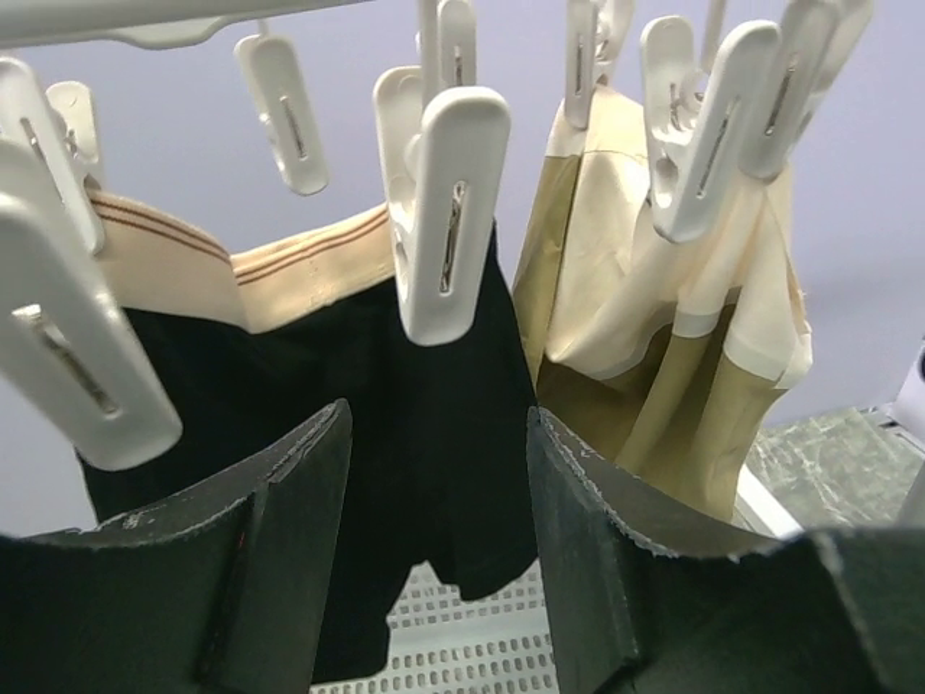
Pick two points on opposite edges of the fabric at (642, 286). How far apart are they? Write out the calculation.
Actual size ≈ 12.4 cm
Edge pixels: (529, 228), (805, 371)
Size in pixels = √((805 − 529)² + (371 − 228)²) = 311 px
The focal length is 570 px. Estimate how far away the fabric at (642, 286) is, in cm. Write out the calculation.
Distance = focal length × actual size / size in pixels = 570 × 12.4 / 311 = 22.7 cm
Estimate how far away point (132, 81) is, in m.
0.352
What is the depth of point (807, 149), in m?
0.491
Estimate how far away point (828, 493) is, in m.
0.575
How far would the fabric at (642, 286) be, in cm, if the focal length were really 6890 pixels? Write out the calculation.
Distance = focal length × actual size / size in pixels = 6890 × 12.4 / 311 = 274.7 cm
